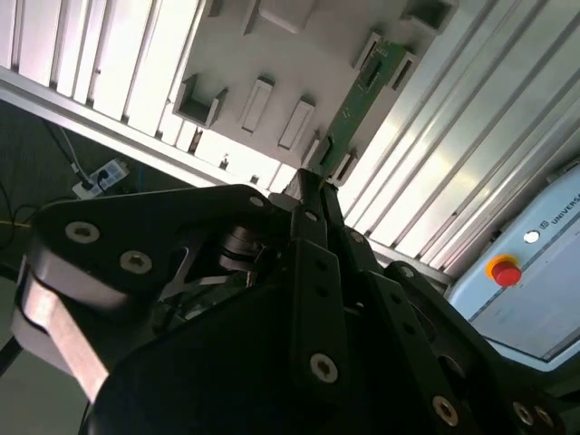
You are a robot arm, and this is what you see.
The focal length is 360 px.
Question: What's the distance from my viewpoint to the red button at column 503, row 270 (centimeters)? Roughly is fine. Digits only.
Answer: 41

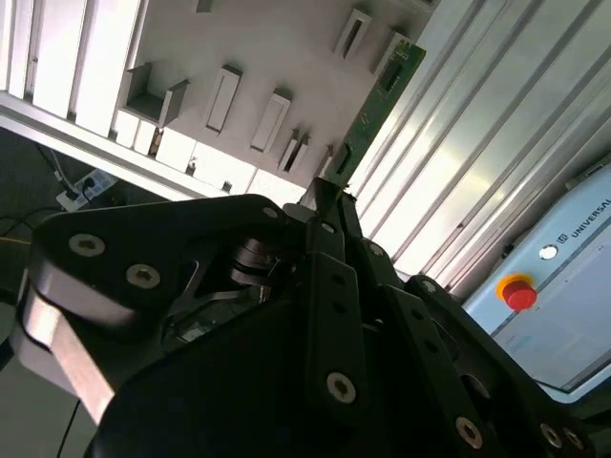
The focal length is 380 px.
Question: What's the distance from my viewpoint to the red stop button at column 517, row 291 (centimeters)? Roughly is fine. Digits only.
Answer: 37

